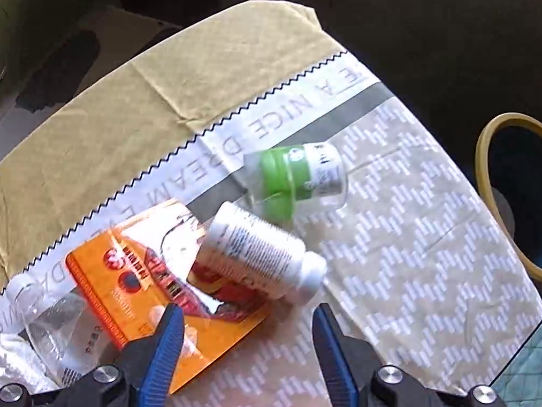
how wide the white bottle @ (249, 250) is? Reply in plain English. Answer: 4.3 cm
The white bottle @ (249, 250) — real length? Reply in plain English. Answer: 8.3 cm.
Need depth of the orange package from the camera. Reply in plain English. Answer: I'd estimate 21.6 cm.
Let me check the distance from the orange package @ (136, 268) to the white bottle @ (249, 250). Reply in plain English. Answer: Estimated: 7.9 cm.
